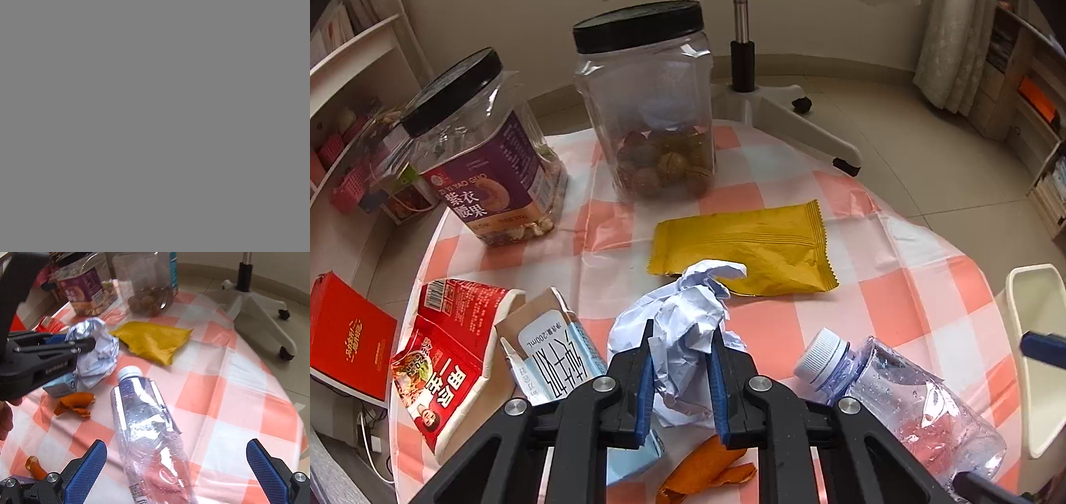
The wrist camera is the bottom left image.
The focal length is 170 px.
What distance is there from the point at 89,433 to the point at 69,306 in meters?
0.416

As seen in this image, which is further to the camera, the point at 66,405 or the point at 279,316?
the point at 279,316

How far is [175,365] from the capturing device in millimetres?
243

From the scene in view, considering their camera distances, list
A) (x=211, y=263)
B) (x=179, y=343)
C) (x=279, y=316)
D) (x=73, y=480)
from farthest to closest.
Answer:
(x=211, y=263) → (x=279, y=316) → (x=179, y=343) → (x=73, y=480)

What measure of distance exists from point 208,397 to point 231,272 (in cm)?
105.2

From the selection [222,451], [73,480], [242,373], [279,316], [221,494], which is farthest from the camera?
[279,316]

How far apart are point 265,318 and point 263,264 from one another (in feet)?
1.921

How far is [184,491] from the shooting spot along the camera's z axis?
0.483ft

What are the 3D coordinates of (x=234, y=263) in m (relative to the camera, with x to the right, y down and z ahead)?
(0.459, -0.737, 0.819)

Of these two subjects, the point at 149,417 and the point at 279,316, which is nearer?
the point at 149,417

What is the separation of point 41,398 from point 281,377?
67.7cm

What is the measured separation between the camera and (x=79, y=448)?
0.649 feet

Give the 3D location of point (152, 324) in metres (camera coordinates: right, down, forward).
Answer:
(-0.006, -0.090, 0.283)

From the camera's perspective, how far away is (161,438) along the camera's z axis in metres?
0.152

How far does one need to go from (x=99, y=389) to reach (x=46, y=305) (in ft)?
4.702

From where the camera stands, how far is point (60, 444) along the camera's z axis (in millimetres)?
205

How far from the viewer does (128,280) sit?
0.276m

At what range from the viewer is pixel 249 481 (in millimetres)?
138

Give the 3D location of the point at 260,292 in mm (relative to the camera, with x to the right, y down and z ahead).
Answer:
(625, -553, 821)

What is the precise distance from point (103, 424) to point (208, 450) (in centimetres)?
13.4

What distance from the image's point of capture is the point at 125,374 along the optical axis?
19.8 centimetres

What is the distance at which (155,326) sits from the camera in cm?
27.9

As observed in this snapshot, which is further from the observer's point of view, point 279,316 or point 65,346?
point 279,316
